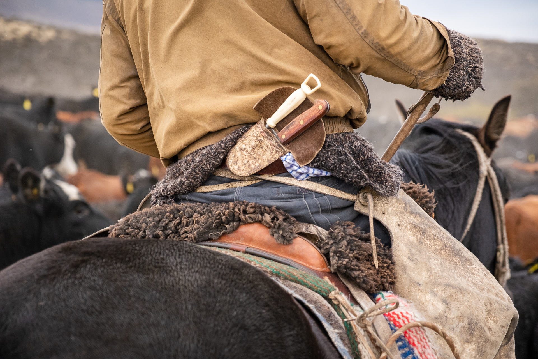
sensor-to-sheepskin saddle pad located at column 278, row 226 distance:
97.2 centimetres
the knife with wooden handle located at column 303, row 121 physical width:
2.8 centimetres
the sheepskin saddle pad located at column 278, row 226 ↔ the knife with wooden handle located at column 303, row 121 distance:
19.2 centimetres
